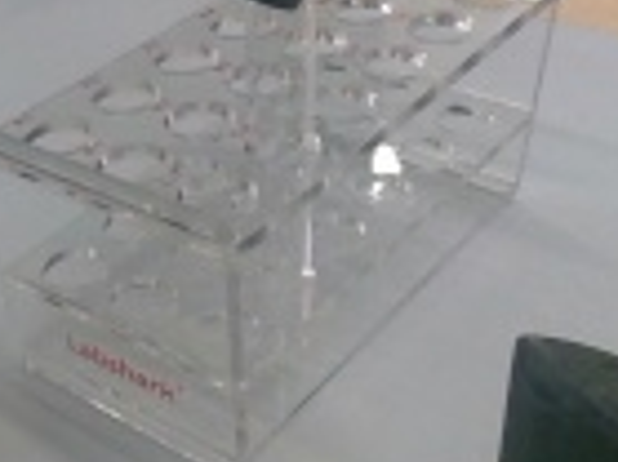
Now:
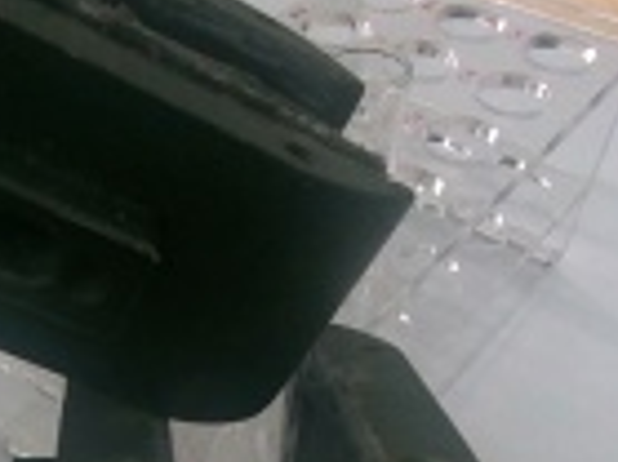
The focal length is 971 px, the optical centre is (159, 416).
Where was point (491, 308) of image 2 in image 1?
[452, 231]
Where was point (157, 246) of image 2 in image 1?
moved
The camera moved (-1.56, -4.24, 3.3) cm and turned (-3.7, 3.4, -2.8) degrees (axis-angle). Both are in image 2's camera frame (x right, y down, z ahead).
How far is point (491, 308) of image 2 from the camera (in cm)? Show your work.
In image 1: (452, 231)
Lens distortion: small
Without the rotation = (452, 231) rotated by (3.7, -3.4, 2.8) degrees = (404, 182)
Shift in y = 182 - 308 = -126 px
Pixels from centre = 182 - 416 = -234 px
Depth = (focal length × move down - pixels from centre × move ahead) / shift = (971 × (-4.24) - (-234) × 3.3) / (-126) = (-4117.04 - (-772.2)) / (-126) = -3344.84 / (-126) = 26.5 cm
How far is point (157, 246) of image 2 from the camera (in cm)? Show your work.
In image 1: it moved, so can't triangulate
Depth by eye ≈ 8.6 cm
